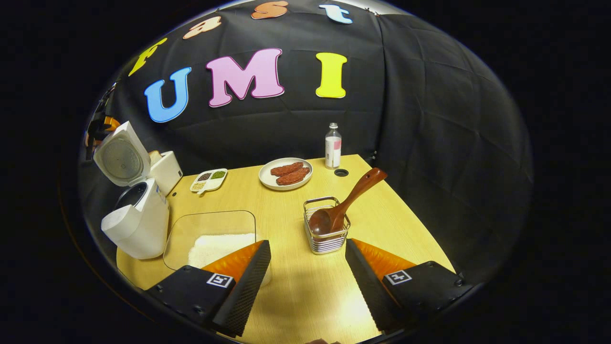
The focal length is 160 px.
Q1. Range to point column 270, row 199 in centimetres?
A1. About 46.4 cm from the camera.

Q2. Tell me the distance between the camera and the chopstick holder at column 328, row 238. In centimetres, please.
A2. Estimated at 25.7 cm.

Q3. Which is nearest the camera out of point column 302, row 209 and point column 261, row 117?
A3. Point column 302, row 209, it seems.

Q4. What distance separates point column 397, row 128 from the chopstick holder at column 328, row 238 in centimetres?
A4. Close to 78.5 cm.

Q5. How far off is point column 397, row 128 from whoever took this picture in centimetres?
A5. Depth: 70.6 cm.

